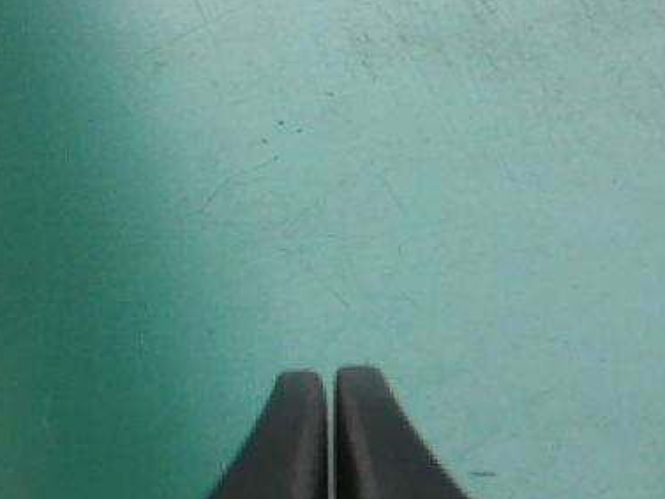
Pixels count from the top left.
- does the point at (226,235) sit further than 80 cm away from the lens
- No.
- Between the point at (306,50) and the point at (371,261), what's the distance? [cm]
- Approximately 14 cm.
- How far away from the viewer does the point at (371,261) sit? [cm]
- Approximately 37 cm.
- Depth check: which is nearer the camera, the point at (64,325) or the point at (4,55)?
- The point at (64,325).
